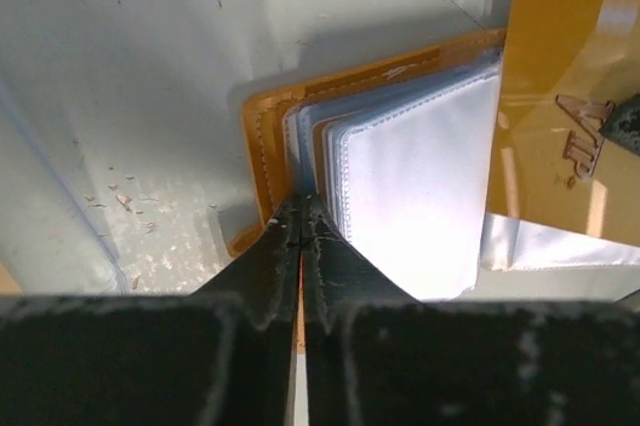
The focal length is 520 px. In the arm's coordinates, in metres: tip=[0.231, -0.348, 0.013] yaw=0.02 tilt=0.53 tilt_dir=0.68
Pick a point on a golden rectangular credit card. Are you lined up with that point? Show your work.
Golden rectangular credit card: pixel (616, 38)
Spot straight below the gripper: (293, 196)
Error right in the image ≈ 0.083 m
Error up in the image ≈ 0.045 m
Image right, in the arm's axes = (cos(yaw), sin(yaw)) = (cos(0.02), sin(0.02)) = (1.000, 0.020)
Image up, in the arm's axes = (-sin(yaw), cos(yaw)) = (-0.020, 1.000)
Move = error right × image right + error up × image up = 0.083 × (1.000, 0.020) + 0.045 × (-0.020, 1.000) = (0.082, 0.047) m
Target = tip + move = (0.231, -0.348) + (0.082, 0.047) = (0.313, -0.301) m
Distance to move = √(0.082² + 0.047²) = 0.095 m
Lined up (within 0.02 m)? 0.095 ≥ 0.02, so no
